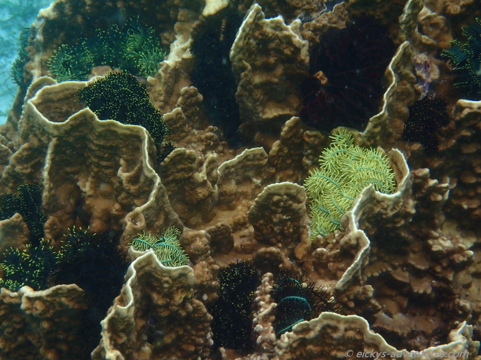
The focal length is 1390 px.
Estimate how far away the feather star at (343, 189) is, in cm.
230.0
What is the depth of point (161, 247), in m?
2.251
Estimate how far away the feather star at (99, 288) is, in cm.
225.0
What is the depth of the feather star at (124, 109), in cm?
240.0
